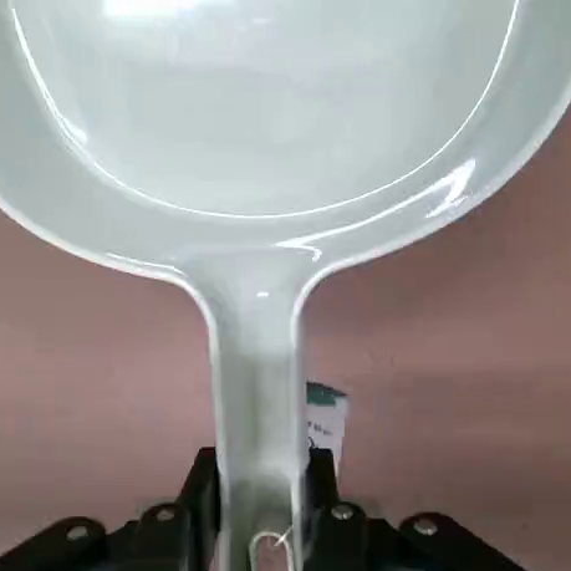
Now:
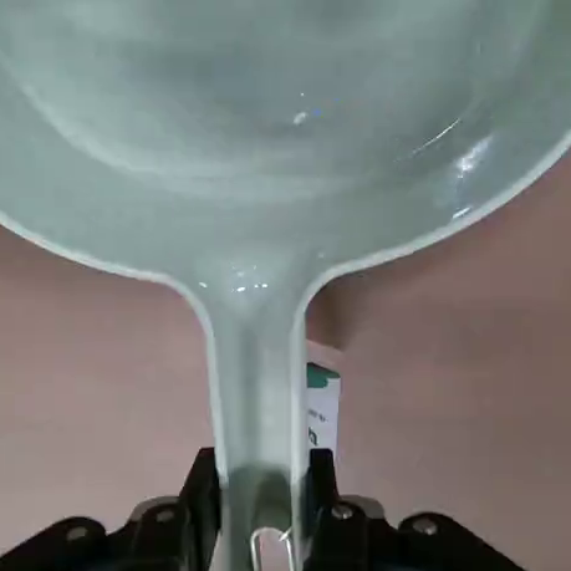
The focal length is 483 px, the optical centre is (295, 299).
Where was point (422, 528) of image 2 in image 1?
on the gripper
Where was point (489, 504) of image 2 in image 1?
[457, 341]
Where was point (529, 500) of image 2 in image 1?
[495, 336]
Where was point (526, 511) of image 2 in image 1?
[494, 349]
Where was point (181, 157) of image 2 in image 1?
out of view
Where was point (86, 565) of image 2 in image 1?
on the gripper
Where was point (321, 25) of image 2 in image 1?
out of view
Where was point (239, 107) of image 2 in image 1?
out of view
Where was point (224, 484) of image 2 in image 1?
moved
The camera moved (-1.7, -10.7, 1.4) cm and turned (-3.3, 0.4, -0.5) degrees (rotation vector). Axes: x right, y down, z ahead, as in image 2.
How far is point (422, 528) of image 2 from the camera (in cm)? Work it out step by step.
In image 1: it moves with the camera, so can't triangulate
Estimated depth ≈ 10.1 cm
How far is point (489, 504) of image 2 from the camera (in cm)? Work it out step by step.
In image 1: (457, 341)
Lens distortion: small
Without the rotation = (457, 341) rotated by (3.3, -0.4, 0.5) degrees = (452, 314)
Disparity in y = 314 − 504 = -190 px
Pixels from centre = 314 − 299 = 15 px
Depth = (focal length × move down − pixels from centre × move ahead) / disparity = (483 × (-10.7) − 15 × 1.4) / (-190) = (-5168.1 − 21) / (-190) = -5189.1 / (-190) = 27.3 cm
